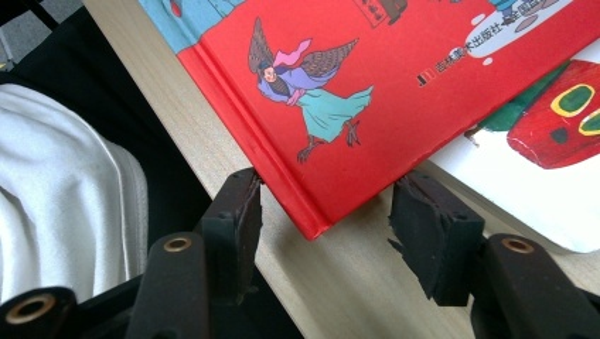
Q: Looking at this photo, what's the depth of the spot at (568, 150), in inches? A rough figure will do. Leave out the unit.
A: 4
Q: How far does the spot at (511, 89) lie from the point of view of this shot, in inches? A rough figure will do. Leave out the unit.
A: 3
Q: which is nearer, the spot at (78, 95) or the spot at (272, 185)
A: spot at (272, 185)
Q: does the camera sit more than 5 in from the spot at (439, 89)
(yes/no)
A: no
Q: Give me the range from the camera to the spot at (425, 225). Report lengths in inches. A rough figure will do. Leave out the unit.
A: 3
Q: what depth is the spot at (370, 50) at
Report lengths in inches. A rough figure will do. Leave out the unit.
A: 3
